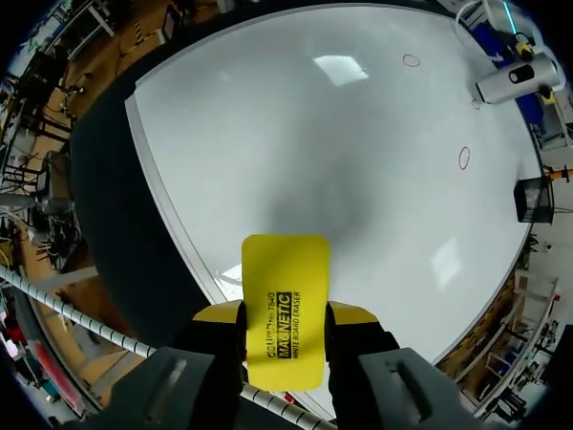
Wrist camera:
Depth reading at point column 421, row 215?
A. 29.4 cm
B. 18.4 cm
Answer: B
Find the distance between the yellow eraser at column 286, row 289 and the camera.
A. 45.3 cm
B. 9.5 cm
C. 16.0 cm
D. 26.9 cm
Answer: B
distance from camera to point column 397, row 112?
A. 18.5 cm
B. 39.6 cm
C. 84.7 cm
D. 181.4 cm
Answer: A
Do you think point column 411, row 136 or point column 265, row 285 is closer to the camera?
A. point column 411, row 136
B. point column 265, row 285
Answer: B
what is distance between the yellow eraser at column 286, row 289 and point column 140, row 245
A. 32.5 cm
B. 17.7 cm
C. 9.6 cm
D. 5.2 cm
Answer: B
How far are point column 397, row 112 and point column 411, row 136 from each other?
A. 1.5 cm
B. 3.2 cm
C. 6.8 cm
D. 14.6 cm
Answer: B
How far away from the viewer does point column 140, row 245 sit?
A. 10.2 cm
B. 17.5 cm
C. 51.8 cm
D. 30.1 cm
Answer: B
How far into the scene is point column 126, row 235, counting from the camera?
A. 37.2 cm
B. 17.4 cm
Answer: B
